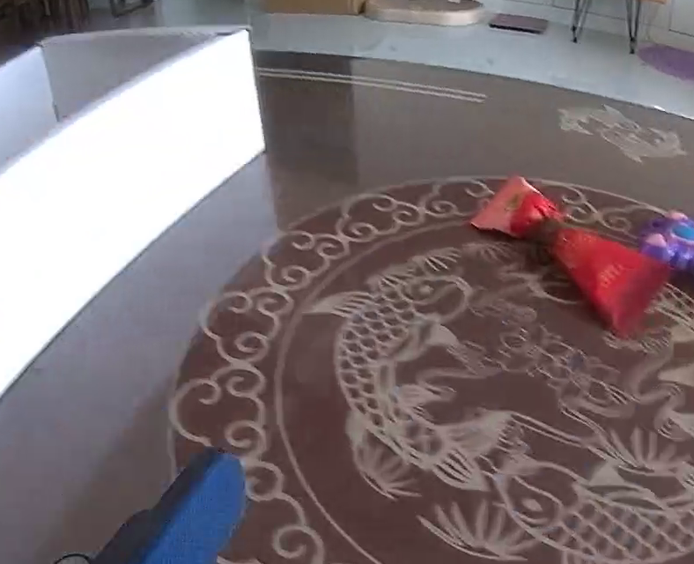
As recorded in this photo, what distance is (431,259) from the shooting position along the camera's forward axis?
0.280 m

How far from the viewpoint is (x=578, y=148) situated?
0.361m

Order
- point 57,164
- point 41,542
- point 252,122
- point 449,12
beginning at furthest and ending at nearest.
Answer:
point 449,12 > point 252,122 > point 57,164 > point 41,542

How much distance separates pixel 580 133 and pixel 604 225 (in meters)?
0.124

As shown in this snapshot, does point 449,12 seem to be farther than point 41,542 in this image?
Yes

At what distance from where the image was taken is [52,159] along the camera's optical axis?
0.232 m

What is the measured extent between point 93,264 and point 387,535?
0.206 m

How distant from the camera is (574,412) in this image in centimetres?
19.9

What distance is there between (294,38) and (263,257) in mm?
2425

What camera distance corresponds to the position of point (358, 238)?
0.301 meters

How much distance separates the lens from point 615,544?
155 mm

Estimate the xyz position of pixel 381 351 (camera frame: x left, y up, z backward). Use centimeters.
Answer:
(-1.5, -3.0, -23.7)

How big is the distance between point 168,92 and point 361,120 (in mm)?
175

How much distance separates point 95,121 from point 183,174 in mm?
79

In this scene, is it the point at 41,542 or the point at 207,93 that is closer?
the point at 41,542

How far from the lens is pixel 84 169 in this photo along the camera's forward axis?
0.826ft

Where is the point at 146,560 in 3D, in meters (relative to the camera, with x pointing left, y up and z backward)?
(0.035, -0.043, -0.075)

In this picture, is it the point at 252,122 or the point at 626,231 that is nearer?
the point at 626,231

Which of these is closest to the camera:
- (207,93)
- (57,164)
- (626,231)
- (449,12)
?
(57,164)

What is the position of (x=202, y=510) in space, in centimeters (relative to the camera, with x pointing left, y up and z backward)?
(3.0, -4.3, -9.6)

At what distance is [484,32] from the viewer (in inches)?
89.50

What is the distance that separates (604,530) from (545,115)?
34.1cm

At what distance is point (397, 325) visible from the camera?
247 mm
